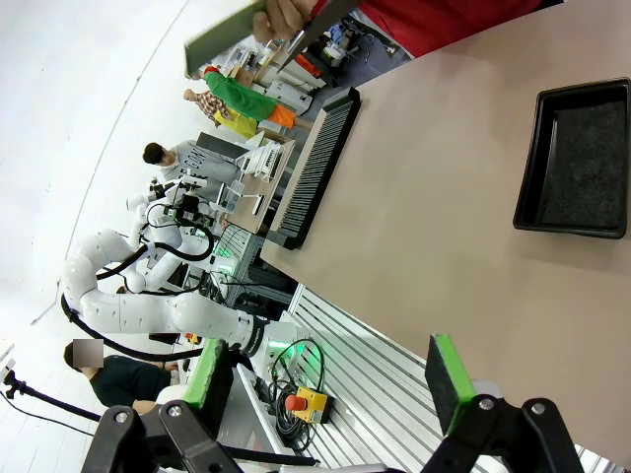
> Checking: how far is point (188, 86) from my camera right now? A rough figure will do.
465 cm
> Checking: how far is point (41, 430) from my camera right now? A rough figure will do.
209 cm
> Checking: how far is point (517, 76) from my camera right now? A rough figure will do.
45 cm
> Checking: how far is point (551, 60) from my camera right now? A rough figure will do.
39 cm
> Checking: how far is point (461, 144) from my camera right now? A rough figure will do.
52 cm
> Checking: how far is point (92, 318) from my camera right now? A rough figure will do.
80 cm
